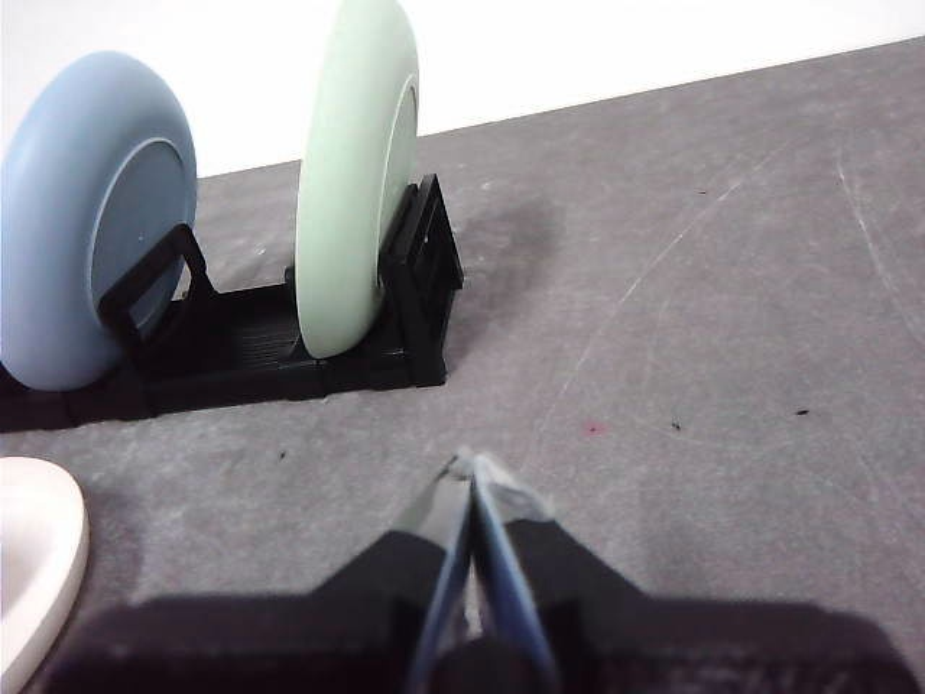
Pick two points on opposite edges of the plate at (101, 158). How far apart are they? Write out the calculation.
Physical size: about 17.6 cm
Edge pixels: (94, 379), (102, 52)
Size in pixels = sqrt((102 - 94)^2 + (379 - 52)^2) = 327 px
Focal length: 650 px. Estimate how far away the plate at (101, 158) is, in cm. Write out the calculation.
Distance from the camera = focal length * physical size / size in pixels = 650 * 17.6 / 327 = 35.0 cm
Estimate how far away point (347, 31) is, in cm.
27.0
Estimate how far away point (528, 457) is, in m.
0.298
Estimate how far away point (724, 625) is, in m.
0.055
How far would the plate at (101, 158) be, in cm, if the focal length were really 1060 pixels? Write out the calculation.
Distance from the camera = focal length * physical size / size in pixels = 1060 * 17.6 / 327 = 57.1 cm
